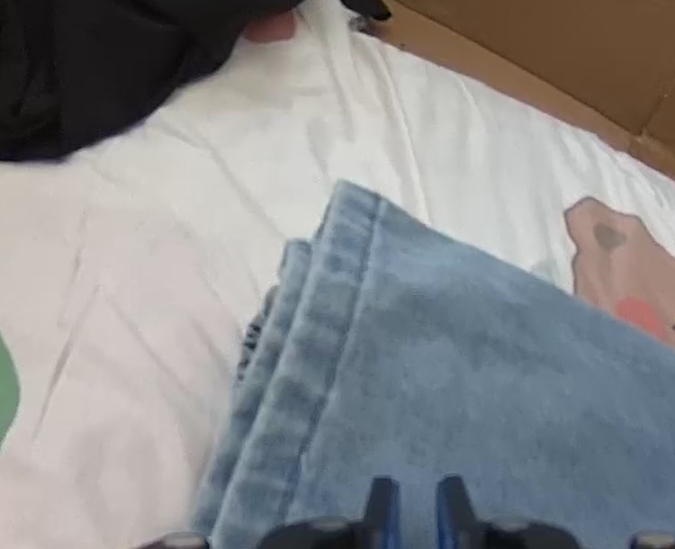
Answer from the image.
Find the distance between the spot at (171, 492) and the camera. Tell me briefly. 212 millimetres or so.
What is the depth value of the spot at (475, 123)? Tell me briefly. 450 millimetres.
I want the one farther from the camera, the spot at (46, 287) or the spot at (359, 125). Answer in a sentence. That's the spot at (359, 125).
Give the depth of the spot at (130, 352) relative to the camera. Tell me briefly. Roughly 243 millimetres from the viewpoint.
